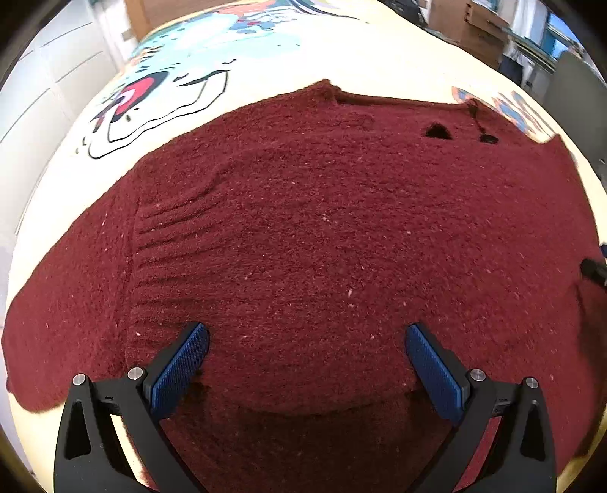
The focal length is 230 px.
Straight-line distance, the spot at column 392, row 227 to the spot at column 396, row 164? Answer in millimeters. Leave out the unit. 45
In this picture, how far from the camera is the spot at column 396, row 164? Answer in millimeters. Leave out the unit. 130
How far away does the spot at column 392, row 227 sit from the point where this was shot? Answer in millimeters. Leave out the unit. 117
